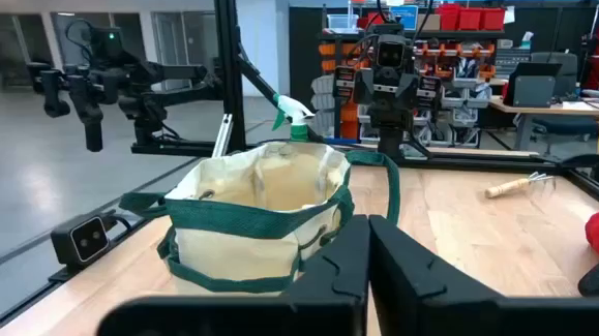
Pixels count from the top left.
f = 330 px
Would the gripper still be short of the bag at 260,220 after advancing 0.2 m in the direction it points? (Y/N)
N
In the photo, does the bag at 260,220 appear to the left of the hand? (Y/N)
Y
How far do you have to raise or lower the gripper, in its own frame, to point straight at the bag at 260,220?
down: 0.052 m
